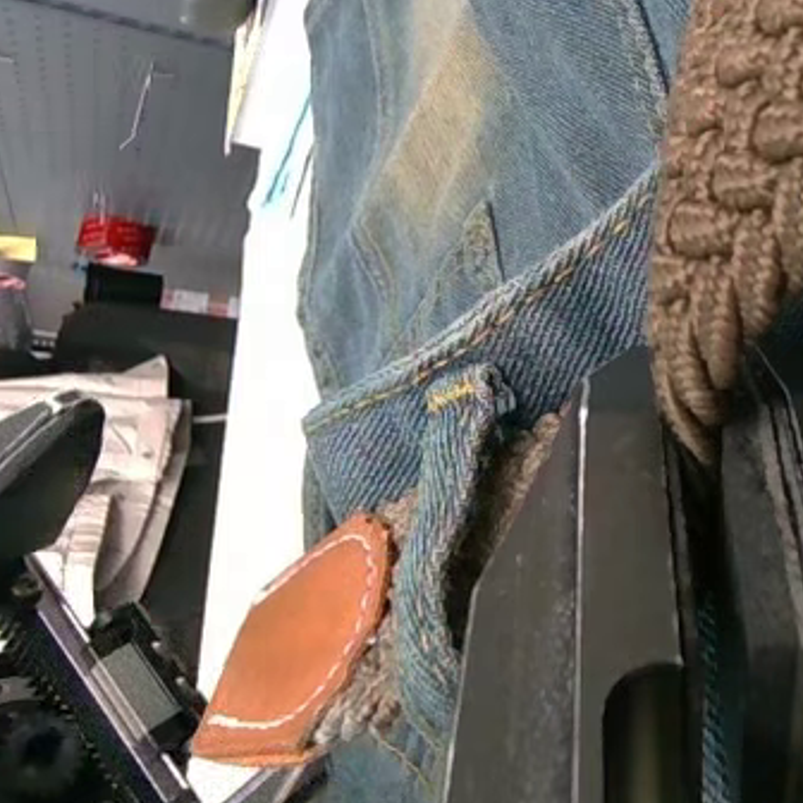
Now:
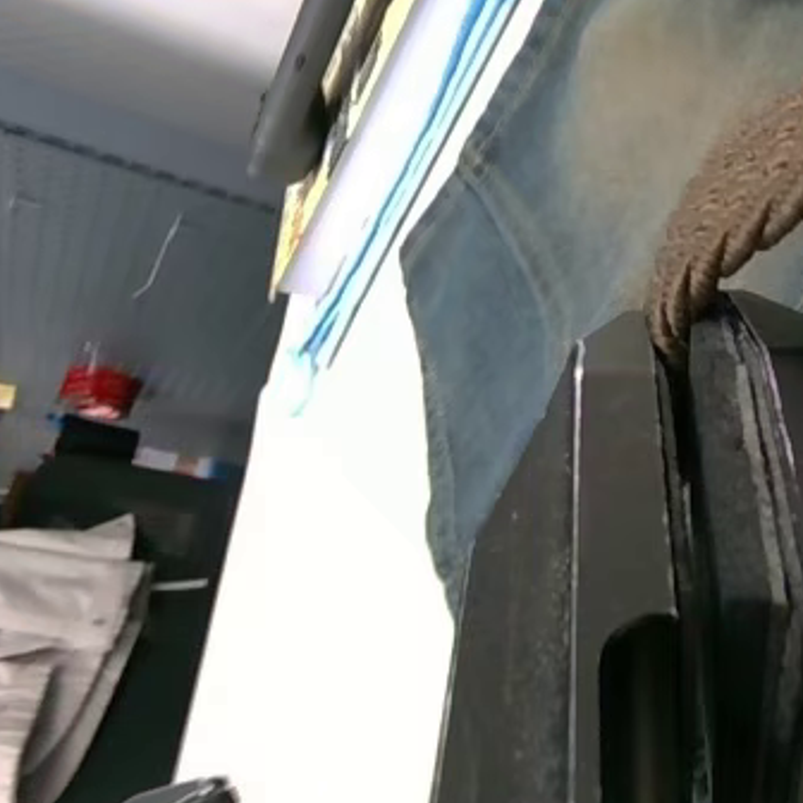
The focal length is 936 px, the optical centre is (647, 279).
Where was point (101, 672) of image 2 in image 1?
[156, 499]
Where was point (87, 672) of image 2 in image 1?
[143, 499]
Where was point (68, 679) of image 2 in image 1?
[127, 506]
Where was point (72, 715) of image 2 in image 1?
[136, 537]
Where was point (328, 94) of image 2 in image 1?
out of view
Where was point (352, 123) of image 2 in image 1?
out of view
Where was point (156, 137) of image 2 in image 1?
out of view
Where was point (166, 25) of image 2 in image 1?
out of view
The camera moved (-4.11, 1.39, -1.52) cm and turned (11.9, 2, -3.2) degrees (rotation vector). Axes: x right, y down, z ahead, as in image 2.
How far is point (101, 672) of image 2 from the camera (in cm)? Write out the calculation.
Match in image 1: (156, 499)
Lens distortion: too large to triangulate
Estimated depth ≈ 112.0 cm
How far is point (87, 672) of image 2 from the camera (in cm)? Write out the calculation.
Match in image 1: (143, 499)
Lens distortion: too large to triangulate
Estimated depth ≈ 110.9 cm
